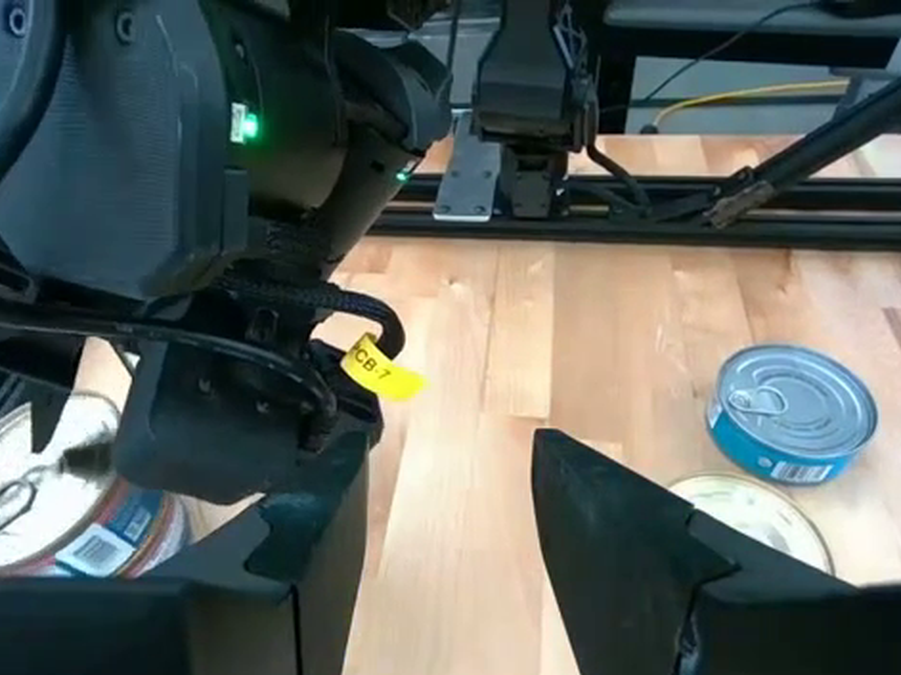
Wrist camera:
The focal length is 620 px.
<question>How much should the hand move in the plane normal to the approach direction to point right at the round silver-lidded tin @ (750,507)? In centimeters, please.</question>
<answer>Right 17.0 cm / down 12.8 cm</answer>
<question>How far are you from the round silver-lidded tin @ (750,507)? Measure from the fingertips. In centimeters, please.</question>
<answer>About 27.4 cm</answer>
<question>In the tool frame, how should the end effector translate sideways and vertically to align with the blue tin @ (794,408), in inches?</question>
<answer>Right 8.9 in / down 4.0 in</answer>
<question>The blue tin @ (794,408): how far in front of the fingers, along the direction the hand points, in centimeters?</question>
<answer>About 23.6 cm</answer>
